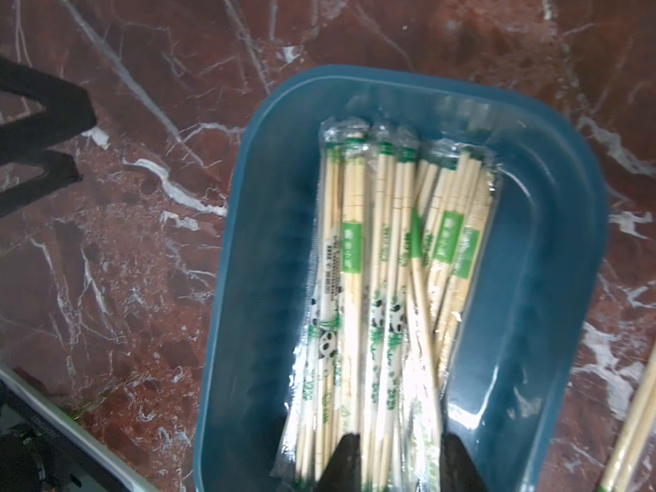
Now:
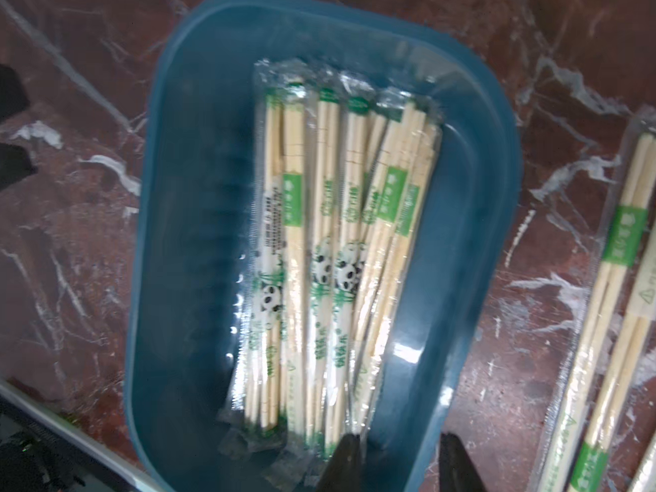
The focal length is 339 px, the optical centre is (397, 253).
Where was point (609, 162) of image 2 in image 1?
[640, 218]
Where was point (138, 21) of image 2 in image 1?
[202, 41]
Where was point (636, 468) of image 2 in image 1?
out of view
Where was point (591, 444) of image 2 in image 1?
[607, 489]
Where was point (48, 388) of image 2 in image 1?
[56, 382]
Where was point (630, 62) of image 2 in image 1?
out of view
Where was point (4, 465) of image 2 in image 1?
[2, 457]
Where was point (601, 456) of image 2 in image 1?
out of view
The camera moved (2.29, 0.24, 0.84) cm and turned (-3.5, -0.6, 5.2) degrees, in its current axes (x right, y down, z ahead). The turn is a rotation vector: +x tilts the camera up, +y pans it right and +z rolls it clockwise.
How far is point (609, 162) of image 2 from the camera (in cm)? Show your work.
Same point in image 1: (640, 218)
Lens distortion: small
Corrected for the turn = (640, 218) rotated by (3.5, 0.6, -5.2) degrees = (643, 174)
Disparity in x = 643 - 609 = 34 px
Pixels from centre = 643 - 397 = 246 px
Depth = (focal length * move right - pixels from centre * move ahead) / disparity = (339 * 2.29 - 246 * 0.84) / 34 = (776.31 - 206.64) / 34 = 569.67 / 34 = 16.8 cm
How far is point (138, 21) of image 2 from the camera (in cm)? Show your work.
Same point in image 1: (202, 41)
Lens distortion: small, but non-square pixels can throw off triangulation
Depth by eye: about 22.4 cm
